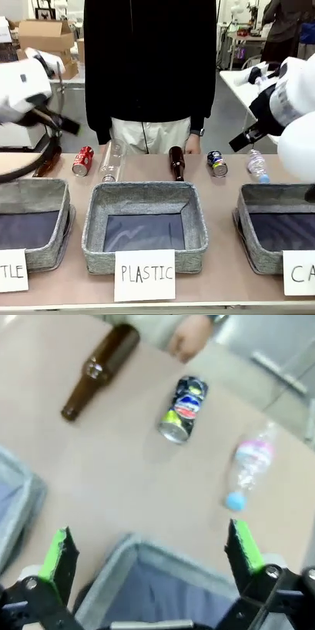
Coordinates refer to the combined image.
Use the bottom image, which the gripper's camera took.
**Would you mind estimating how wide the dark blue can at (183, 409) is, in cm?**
4.4 cm

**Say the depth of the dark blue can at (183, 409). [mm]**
422 mm

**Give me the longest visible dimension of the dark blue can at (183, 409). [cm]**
11.2 cm

